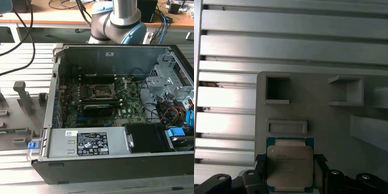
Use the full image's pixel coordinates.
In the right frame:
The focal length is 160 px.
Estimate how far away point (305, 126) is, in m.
0.23
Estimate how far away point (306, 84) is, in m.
0.24
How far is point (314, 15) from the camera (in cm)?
24.4
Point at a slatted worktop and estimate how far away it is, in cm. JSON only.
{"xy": [272, 44], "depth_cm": 24.4}
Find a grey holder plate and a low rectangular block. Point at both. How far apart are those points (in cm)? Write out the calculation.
Grey holder plate: pixel (328, 121), depth ≈ 23.7 cm
Low rectangular block: pixel (286, 126), depth ≈ 22.5 cm
Difference across the image ≈ 6.4 cm
Depth difference = 23.7 - 22.5 = 1.2 cm
Straight-line distance = √(difference across the image² + depth difference²) = √(6.4² + 1.2²) = 6.5 cm
